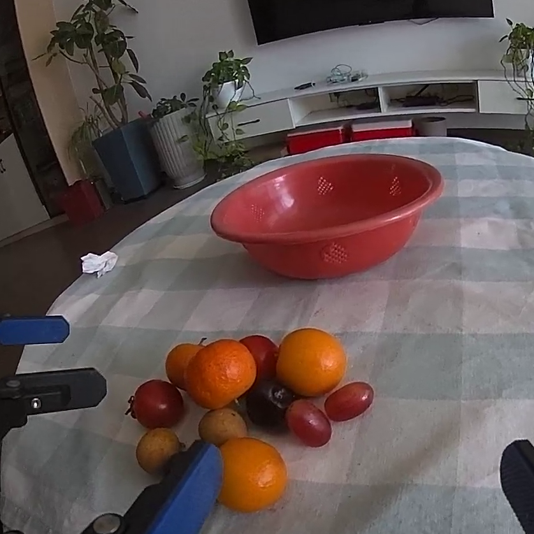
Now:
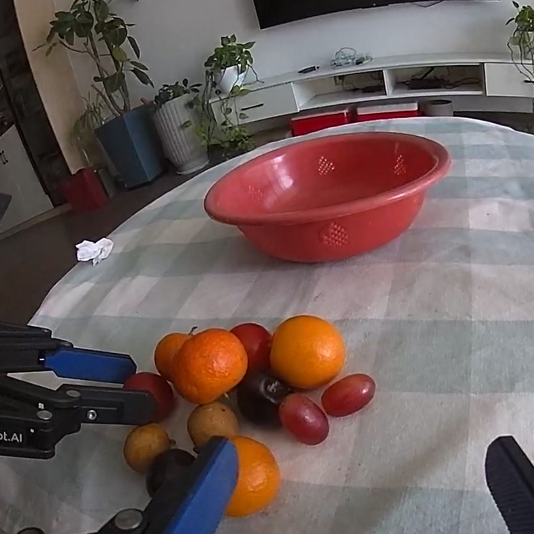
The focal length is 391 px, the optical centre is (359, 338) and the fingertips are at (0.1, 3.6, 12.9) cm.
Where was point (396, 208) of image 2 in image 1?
[393, 229]
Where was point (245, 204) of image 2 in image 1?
[248, 222]
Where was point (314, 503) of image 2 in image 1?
[318, 499]
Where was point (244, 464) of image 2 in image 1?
[251, 464]
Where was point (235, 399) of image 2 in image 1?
[244, 405]
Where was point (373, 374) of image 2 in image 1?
[372, 382]
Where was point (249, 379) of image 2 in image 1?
[257, 386]
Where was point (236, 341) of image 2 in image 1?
[246, 351]
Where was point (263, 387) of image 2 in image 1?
[271, 394]
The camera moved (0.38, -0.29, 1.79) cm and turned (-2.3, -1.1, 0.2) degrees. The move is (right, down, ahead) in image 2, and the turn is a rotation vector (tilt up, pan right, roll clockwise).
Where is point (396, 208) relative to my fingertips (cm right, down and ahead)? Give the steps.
Same point in image 1: (393, 229)
Lens distortion: small
With the camera's turn undone = (393, 229) rotated by (2.3, 1.1, -0.2) degrees = (401, 212)
Shift in x = 401 − 396 = 5 px, too small to triangulate
Depth ≈ 24.5 cm
Right of the camera ≈ 2.4 cm
Down from the camera ≈ -8.5 cm
Offset = (right, down, depth) − fingertips = (2.4, -8.5, 24.5) − (0.1, 3.6, 12.9) = (2.3, -12.1, 11.6) cm
Between the fingers? no
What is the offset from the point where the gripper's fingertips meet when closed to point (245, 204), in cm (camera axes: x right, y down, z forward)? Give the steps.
Same point in image 1: (248, 222)
Lens distortion: too large to triangulate
Depth ≈ 31.8 cm
Right of the camera ≈ -10.0 cm
Down from the camera ≈ -11.8 cm
Offset = (right, down, depth) − fingertips = (-10.0, -11.8, 31.8) − (0.1, 3.6, 12.9) = (-10.1, -15.4, 18.9) cm
Between the fingers? no
